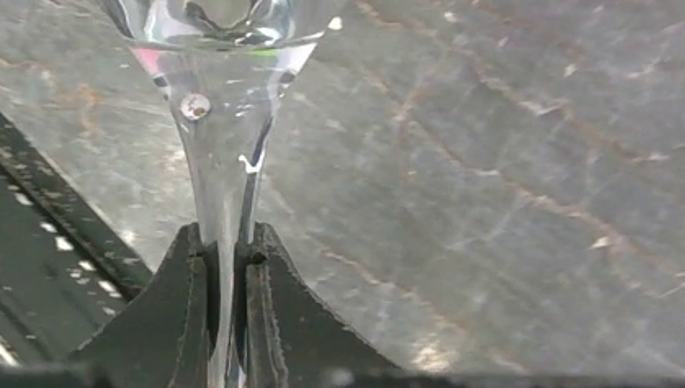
What's the depth to the surface at <417, 288>? (Unit: centimetres) Digits only.
=> 33.2
need distance the surface at <417, 288> to the surface at <625, 131>
(Unit: centimetres) Digits only.
=> 11.6
the camera and the surface at <589, 28> less than 20 cm apart?
=> No
How far away from the viewer does the surface at <172, 128> sit? (Unit: centimetres) Digits only.
=> 34.8
The surface at <422, 159> — depth? (Unit: centimetres) Digits only.
=> 33.9
What's the distance to the surface at <293, 212> from the camera position? (Unit: centimetres) Digits only.
=> 33.9
If I'm looking through this camera, how far away is the surface at <128, 110>? (Unit: centimetres) Digits only.
=> 35.0
